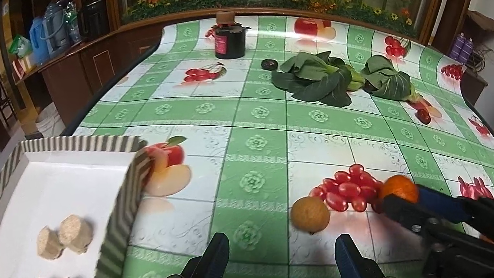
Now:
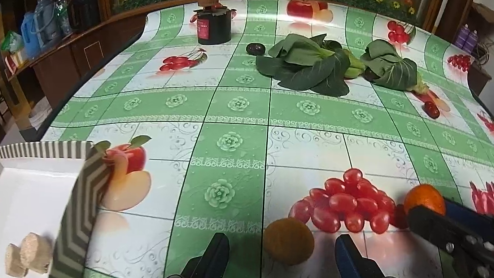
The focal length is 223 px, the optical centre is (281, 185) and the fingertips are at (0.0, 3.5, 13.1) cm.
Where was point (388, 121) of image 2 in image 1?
[385, 127]
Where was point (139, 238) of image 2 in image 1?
[184, 217]
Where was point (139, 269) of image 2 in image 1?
[184, 242]
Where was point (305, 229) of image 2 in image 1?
[322, 207]
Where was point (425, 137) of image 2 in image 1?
[417, 140]
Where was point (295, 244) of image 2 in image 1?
[314, 219]
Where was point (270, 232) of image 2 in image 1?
[294, 210]
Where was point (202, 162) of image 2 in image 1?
[235, 158]
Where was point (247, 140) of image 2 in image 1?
[270, 142]
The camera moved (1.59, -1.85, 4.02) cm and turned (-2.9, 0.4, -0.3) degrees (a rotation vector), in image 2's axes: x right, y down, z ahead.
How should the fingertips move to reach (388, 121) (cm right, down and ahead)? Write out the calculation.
In image 1: (385, 127)
Lens distortion: too large to triangulate
Depth ≈ 22.1 cm
Right of the camera ≈ 11.9 cm
Down from the camera ≈ -7.1 cm
Offset = (right, down, depth) − fingertips = (11.9, -7.1, 22.1) − (0.0, 3.5, 13.1) = (11.9, -10.6, 9.0) cm
Between the fingers? no
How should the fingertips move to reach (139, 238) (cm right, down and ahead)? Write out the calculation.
In image 1: (184, 217)
Lens distortion: too large to triangulate
Depth ≈ 12.3 cm
Right of the camera ≈ -9.4 cm
Down from the camera ≈ 3.5 cm
Offset = (right, down, depth) − fingertips = (-9.4, 3.5, 12.3) − (0.0, 3.5, 13.1) = (-9.4, 0.0, -0.8) cm
Between the fingers? no
